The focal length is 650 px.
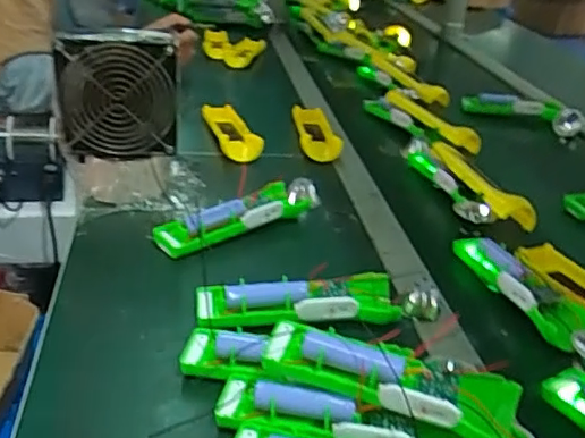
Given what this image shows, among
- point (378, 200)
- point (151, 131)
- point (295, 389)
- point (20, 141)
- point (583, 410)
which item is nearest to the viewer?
point (295, 389)

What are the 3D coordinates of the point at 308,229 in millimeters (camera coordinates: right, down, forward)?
(17, 11, 683)

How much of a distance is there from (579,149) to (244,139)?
1.952ft

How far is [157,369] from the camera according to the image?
0.489 metres

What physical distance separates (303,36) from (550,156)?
0.676 m

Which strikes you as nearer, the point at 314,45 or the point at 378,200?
the point at 378,200

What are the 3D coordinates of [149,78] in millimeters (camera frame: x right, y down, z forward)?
(-141, -137, 639)

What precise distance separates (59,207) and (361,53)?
25.32 inches

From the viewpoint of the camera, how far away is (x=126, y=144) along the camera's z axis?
678mm

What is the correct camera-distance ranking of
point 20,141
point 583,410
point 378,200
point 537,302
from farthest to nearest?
point 20,141 → point 378,200 → point 537,302 → point 583,410

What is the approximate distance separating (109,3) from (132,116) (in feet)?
2.130

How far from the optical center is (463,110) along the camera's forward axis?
1.090 m

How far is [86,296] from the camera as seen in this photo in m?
0.558

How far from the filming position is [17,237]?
1.016 metres

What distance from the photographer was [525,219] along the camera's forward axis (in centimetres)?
70.7

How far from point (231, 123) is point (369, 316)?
0.444m

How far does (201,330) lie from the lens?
19.45 inches

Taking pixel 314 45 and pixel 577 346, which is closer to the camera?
pixel 577 346

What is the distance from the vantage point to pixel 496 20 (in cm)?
212.2

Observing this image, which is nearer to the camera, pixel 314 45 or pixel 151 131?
pixel 151 131

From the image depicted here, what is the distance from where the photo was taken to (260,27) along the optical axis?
1.457m

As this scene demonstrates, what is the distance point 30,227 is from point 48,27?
335mm

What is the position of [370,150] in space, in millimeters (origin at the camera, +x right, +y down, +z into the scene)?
(127, -112, 1071)
